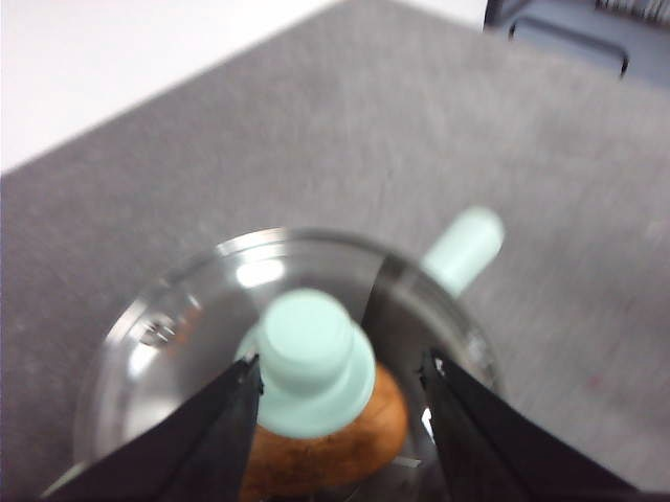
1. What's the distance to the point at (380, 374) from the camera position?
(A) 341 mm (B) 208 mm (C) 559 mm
B
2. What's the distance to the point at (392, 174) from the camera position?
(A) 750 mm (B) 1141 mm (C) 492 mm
C
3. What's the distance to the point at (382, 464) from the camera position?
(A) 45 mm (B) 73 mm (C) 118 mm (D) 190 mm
D
